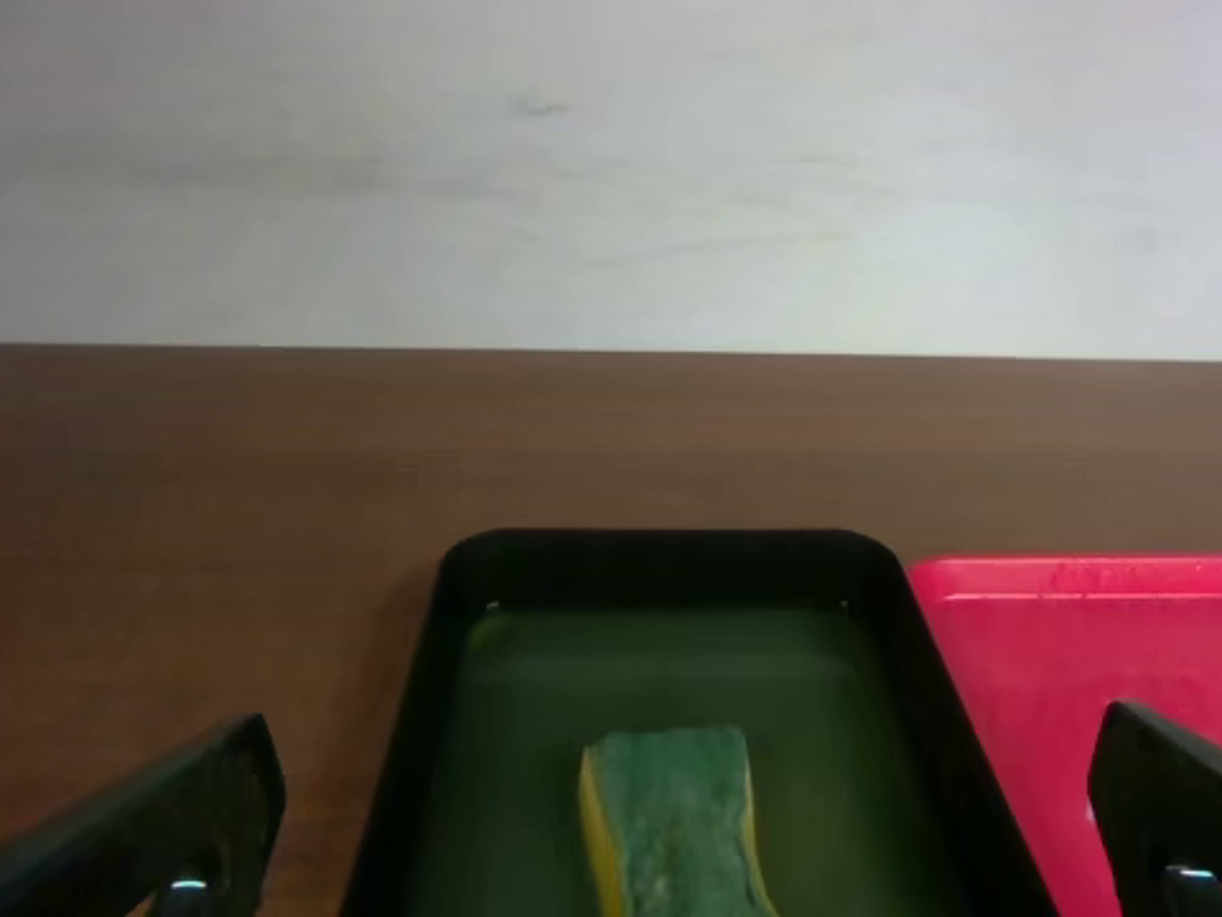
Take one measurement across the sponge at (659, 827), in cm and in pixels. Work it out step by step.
Actual span ≈ 5.1 cm
Edges: (586, 834), (751, 820)
Span in the image = sqrt((751 - 586)^2 + (834 - 820)^2) = 166 px
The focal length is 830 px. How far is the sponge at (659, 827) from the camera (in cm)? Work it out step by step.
Distance = focal length * actual span / span in the image = 830 * 5.1 / 166 = 25.5 cm
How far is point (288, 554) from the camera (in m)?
0.40
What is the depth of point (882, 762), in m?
0.30
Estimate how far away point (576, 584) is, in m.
0.36
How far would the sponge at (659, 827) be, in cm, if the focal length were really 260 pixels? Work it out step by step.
Distance = focal length * actual span / span in the image = 260 * 5.1 / 166 = 8.0 cm
